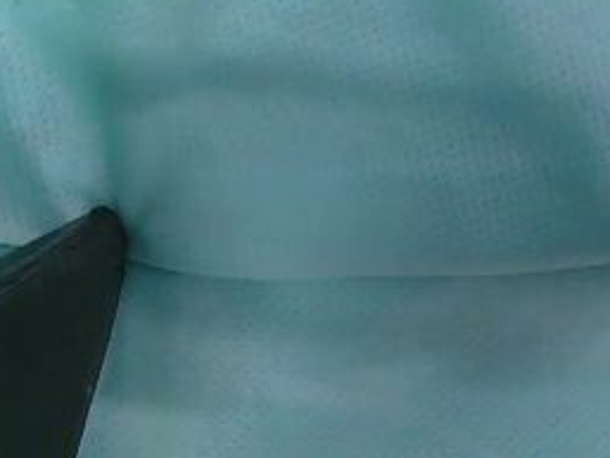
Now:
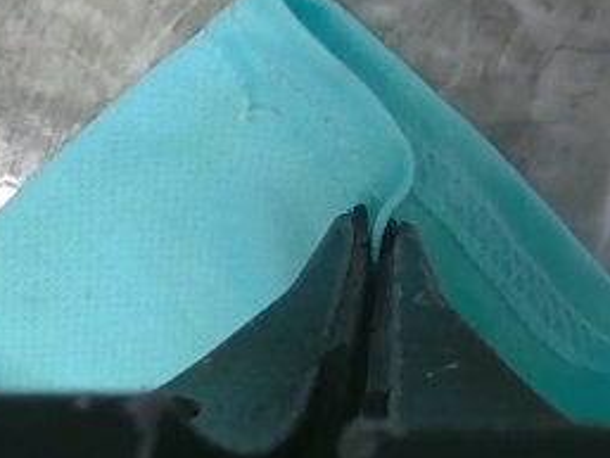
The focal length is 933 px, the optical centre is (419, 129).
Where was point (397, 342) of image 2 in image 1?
on the gripper
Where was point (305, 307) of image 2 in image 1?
on the gripper
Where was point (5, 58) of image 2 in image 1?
out of view
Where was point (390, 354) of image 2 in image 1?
on the gripper
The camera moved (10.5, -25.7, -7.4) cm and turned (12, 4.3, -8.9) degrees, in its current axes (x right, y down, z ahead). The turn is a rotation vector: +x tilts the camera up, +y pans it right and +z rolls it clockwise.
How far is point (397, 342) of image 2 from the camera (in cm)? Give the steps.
Same point in image 1: it moves with the camera, so can't triangulate
Depth ~ 9.3 cm
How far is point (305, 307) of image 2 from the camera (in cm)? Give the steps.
Same point in image 1: it moves with the camera, so can't triangulate
Depth ~ 10.4 cm
